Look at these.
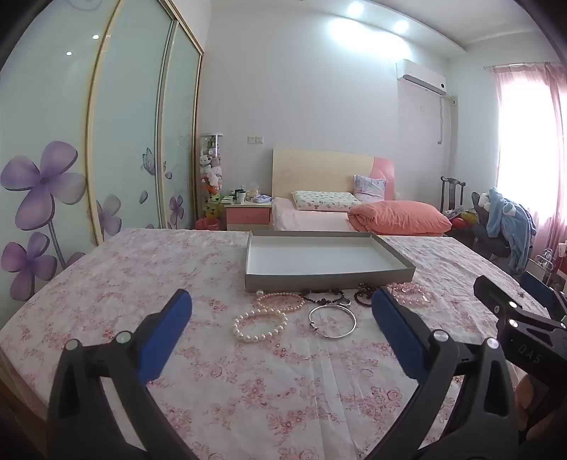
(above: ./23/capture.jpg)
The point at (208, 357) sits 0.21 meters from the camera.
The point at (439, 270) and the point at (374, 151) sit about 2.37 meters from each other.
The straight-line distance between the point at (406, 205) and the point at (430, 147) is 1.85 meters.
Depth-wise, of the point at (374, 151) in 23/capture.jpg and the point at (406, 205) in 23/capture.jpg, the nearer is the point at (406, 205) in 23/capture.jpg.
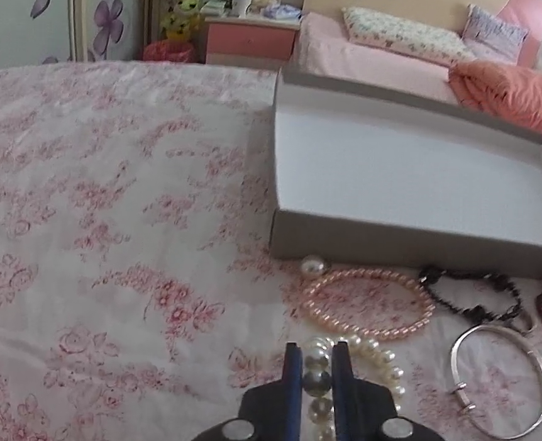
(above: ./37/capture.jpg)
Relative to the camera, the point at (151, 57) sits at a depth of 1.79 meters.
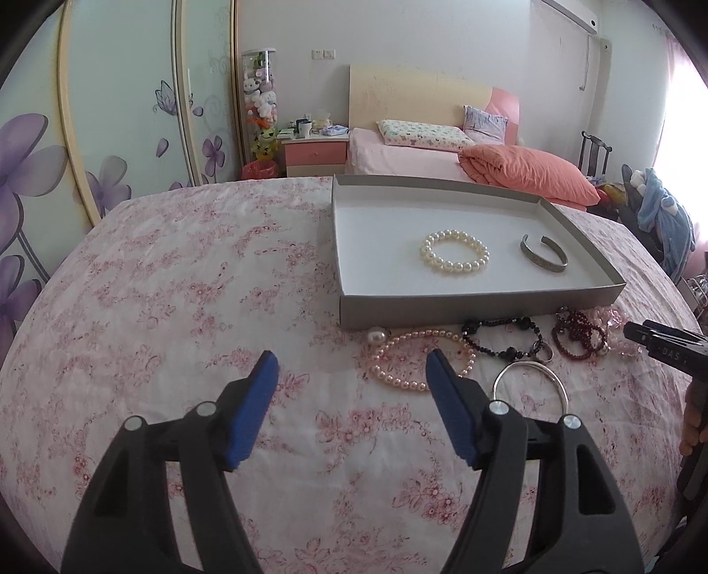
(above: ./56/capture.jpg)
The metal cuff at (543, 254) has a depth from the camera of 0.28 meters.
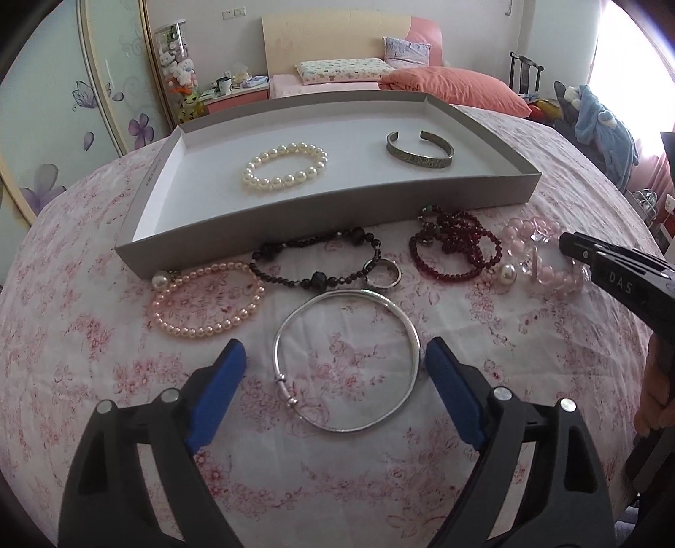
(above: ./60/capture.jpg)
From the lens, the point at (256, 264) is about 0.15 meters away.
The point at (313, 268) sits 0.15 meters from the camera.
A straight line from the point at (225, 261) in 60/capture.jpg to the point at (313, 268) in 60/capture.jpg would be 0.06 meters long.
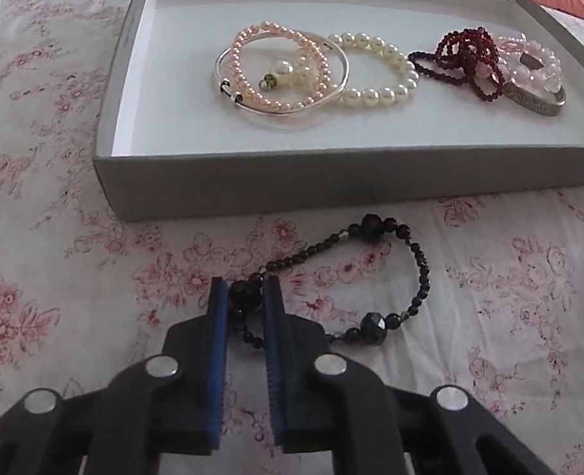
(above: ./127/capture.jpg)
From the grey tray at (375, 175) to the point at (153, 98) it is 0.12 meters.
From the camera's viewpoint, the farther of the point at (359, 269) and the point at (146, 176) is the point at (359, 269).
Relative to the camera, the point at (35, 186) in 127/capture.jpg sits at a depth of 0.15 meters.
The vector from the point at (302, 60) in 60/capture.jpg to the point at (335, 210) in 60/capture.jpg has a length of 2.11 meters.
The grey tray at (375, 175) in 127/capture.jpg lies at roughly 0.14 meters from the camera.
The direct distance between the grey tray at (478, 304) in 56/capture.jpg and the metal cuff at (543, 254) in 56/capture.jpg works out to 0.18 meters.
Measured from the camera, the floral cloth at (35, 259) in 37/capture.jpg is 0.20 meters away.
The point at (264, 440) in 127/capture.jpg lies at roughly 0.11 meters from the camera.
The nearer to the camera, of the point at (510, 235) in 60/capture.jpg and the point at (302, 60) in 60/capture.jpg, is the point at (510, 235) in 60/capture.jpg.
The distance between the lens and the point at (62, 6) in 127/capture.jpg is 0.24 meters.
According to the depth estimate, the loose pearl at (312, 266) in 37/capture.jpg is 0.21 meters from the camera.
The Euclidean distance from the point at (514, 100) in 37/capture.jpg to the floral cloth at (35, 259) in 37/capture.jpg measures 1.29 meters.
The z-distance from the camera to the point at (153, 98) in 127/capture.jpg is 0.18 meters.
